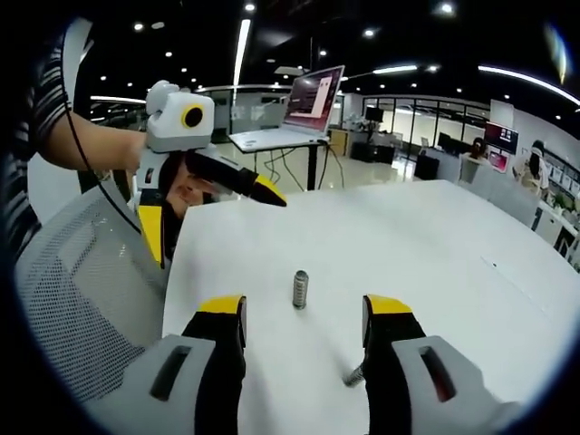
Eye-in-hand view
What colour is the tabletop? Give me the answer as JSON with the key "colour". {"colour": "white"}
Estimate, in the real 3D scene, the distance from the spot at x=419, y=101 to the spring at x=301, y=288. 613.5 centimetres
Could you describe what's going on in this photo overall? A gripper reaches over a smooth table with a couple of small metallic items on it, while a person at the left holds another hand-held gripper device. Behind them is a bright open office with a laptop on a stand, desks, glass partitions and a few people in the distance.
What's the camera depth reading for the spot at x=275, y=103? 499.2 centimetres
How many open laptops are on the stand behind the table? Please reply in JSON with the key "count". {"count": 1}
